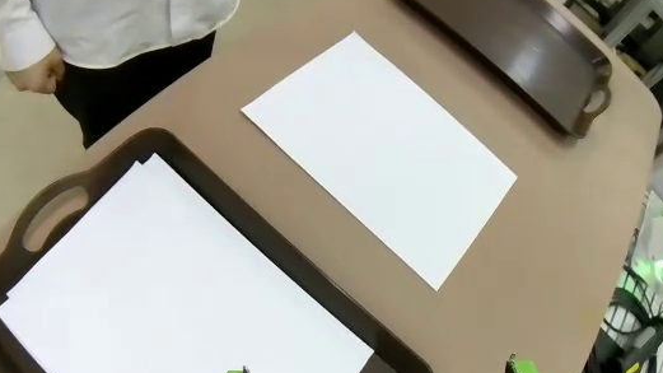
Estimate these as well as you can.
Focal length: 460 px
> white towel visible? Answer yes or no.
no
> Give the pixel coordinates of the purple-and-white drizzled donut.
not found
